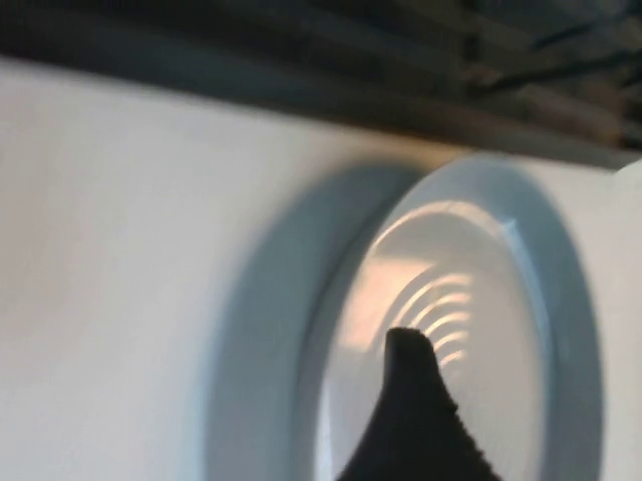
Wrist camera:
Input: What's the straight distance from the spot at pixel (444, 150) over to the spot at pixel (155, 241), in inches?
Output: 5.2 in
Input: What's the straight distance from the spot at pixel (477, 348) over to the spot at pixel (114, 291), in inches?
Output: 5.8 in
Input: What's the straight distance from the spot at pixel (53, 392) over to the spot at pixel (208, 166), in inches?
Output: 2.7 in
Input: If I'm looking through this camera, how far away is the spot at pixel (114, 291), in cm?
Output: 15.0 cm
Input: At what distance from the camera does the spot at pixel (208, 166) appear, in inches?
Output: 6.7 in
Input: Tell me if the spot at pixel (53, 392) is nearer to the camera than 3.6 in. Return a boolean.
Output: false
